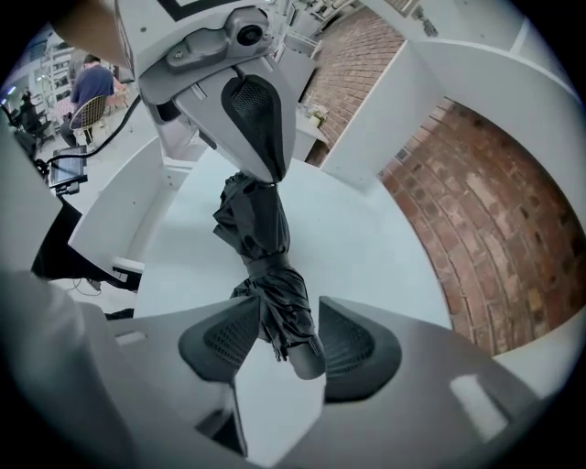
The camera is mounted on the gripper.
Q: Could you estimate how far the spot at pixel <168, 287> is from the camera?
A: 14.1 cm from the camera.
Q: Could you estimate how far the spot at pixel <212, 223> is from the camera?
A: 21.8 cm from the camera.
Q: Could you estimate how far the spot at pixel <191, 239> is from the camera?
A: 18.8 cm from the camera.
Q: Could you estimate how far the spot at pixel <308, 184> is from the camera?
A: 41.9 cm from the camera.
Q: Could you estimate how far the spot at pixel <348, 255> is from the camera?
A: 30.7 cm from the camera.
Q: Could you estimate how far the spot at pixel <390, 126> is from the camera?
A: 36.1 cm from the camera.
